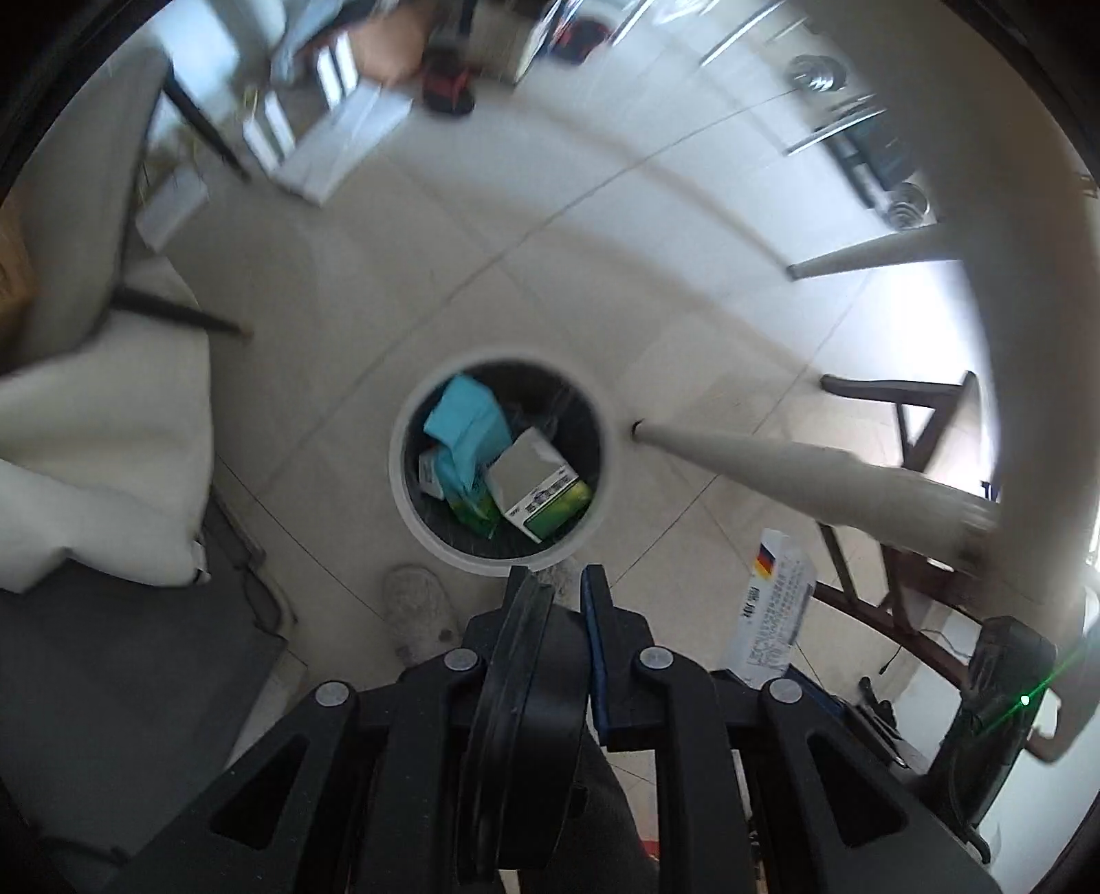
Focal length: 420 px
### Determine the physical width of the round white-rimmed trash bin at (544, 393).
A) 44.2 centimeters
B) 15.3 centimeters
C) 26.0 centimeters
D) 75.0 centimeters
C

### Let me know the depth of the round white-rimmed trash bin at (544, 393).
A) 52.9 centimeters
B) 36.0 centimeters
A

